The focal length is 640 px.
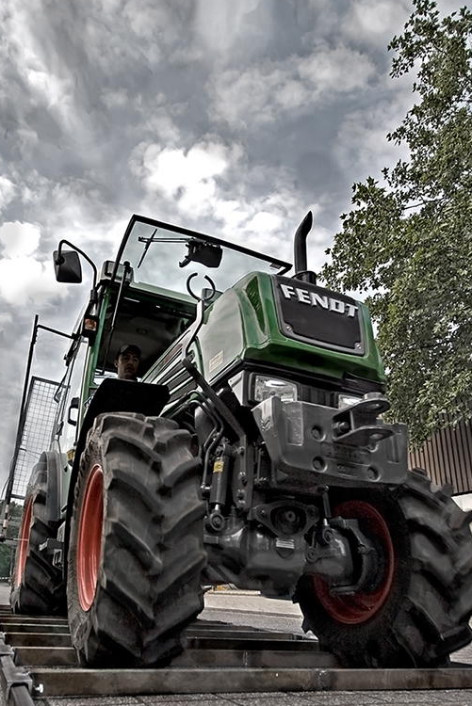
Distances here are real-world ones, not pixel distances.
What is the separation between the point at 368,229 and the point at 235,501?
9.61m

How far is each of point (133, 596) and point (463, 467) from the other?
13725 mm

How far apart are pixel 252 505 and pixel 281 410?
52 cm

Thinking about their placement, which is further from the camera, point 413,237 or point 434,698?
point 413,237

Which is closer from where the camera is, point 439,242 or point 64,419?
point 64,419

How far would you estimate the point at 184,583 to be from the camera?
258 centimetres

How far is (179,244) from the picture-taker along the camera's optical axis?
15.0 ft

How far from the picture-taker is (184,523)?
2.63 m

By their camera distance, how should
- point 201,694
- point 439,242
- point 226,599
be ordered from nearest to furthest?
point 201,694, point 439,242, point 226,599

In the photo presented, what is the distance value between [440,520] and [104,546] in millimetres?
1711

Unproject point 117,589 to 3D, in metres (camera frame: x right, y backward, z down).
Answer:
(-0.46, -2.50, 0.92)

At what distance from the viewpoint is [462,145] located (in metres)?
9.63

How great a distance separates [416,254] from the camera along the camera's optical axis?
31.6ft

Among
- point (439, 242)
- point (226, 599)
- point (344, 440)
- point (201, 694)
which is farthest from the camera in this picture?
point (226, 599)

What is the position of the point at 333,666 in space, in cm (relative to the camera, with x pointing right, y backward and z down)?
(53, -346, 169)

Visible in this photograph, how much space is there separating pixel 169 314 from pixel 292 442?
7.76 feet

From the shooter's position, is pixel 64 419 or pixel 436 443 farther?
pixel 436 443

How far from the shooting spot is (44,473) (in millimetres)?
5508

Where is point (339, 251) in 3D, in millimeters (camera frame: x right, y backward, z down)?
(2037, -12456, -1992)

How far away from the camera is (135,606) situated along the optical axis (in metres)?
2.50

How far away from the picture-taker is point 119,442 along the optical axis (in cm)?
285

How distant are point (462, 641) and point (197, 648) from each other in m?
1.39

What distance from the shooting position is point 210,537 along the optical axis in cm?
299
